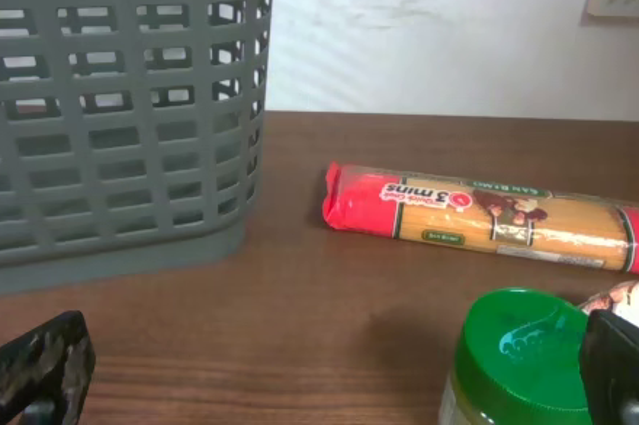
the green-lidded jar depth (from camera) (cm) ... 19
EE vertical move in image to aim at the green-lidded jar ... down
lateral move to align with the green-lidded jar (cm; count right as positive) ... 7
